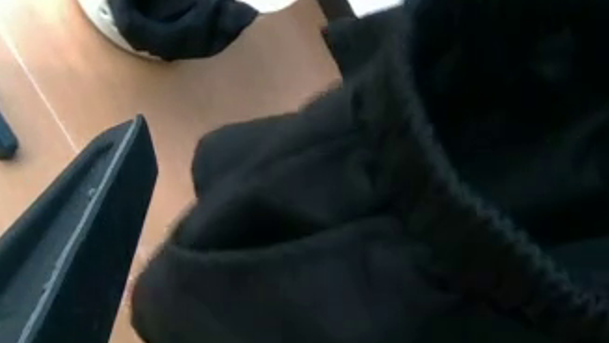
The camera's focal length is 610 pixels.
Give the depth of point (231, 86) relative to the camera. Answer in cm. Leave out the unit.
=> 138.2
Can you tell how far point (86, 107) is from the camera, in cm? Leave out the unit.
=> 113.0
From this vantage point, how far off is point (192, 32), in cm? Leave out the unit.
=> 96.4
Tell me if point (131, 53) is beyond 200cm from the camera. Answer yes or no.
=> no
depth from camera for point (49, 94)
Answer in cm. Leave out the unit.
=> 108.9
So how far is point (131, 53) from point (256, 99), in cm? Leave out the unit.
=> 31.4
